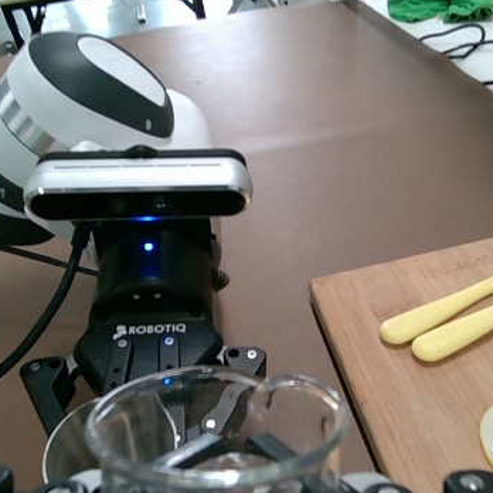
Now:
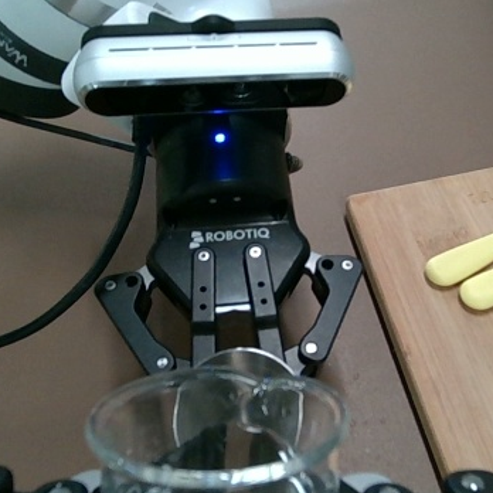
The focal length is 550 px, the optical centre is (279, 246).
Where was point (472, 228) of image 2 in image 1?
[423, 297]
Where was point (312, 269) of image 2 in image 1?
moved
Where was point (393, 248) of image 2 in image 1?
[350, 317]
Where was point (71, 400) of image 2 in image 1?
[40, 470]
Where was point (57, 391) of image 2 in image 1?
[28, 463]
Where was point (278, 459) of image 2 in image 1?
moved
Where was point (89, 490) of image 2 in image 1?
on the gripper
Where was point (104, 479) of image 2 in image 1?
on the gripper
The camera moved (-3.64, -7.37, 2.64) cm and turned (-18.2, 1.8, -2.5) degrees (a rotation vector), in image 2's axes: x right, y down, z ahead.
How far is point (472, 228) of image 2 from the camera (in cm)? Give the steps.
In image 1: (423, 297)
Lens distortion: small
Without the rotation = (423, 297) rotated by (18.2, -1.8, 2.5) degrees = (409, 126)
Shift in y = 126 − 228 = -102 px
Pixels from centre = 126 − 246 = -120 px
Depth = (focal length × move down − pixels from centre × move ahead) / shift = (550 × (-7.37) − (-120) × 2.64) / (-102) = (-4053.5 − (-316.8)) / (-102) = -3736.7 / (-102) = 36.6 cm
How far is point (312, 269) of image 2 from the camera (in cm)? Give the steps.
In image 1: it moved, so can't triangulate
Depth ≈ 26.3 cm
